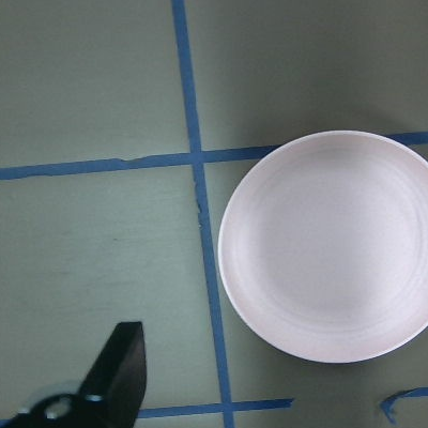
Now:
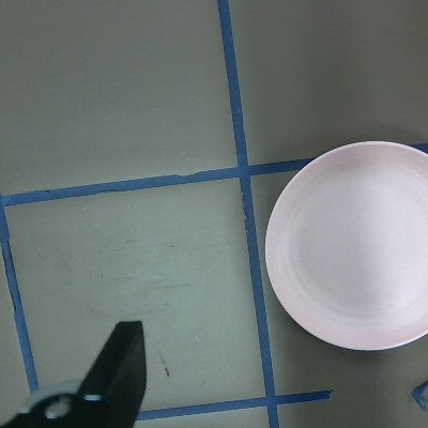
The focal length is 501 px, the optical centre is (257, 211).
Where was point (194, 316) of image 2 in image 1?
[140, 316]
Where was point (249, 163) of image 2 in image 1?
[203, 148]
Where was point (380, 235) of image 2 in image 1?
[352, 236]
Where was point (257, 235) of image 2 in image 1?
[211, 231]
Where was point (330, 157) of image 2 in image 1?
[297, 146]
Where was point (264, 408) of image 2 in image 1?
[220, 414]
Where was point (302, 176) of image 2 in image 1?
[263, 165]
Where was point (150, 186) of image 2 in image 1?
[89, 171]
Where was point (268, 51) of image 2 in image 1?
[227, 16]
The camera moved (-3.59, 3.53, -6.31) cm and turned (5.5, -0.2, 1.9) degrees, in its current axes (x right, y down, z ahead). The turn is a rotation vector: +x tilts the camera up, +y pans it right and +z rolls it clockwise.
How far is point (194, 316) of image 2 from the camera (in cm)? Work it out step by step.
In image 1: (140, 316)
Lens distortion: small
With the camera's turn undone = (140, 316) rotated by (-5.5, 0.2, -1.9) degrees = (143, 371)
Shift in y = 371 - 316 = 55 px
Pixels from centre = 371 - 211 = 160 px
Depth = (focal length × move down - pixels from centre × move ahead) / shift = (501 × 3.53 - 160 × (-6.31)) / 55 = (1768.53 - (-1009.6)) / 55 = 2778.13 / 55 = 50.5 cm
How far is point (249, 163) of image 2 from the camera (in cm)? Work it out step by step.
In image 1: (203, 148)
Lens distortion: small
With the camera's turn undone = (203, 148) rotated by (-5.5, 0.2, -1.9) degrees = (204, 198)
Shift in x = 204 - 249 = -45 px
Pixels from centre = 204 - 257 = -53 px
Depth = (focal length × move right - pixels from centre × move ahead) / shift = (501 × (-3.59) - (-53) × (-6.31)) / (-45) = (-1798.59 - 334.43) / (-45) = -2133.02 / (-45) = 47.4 cm
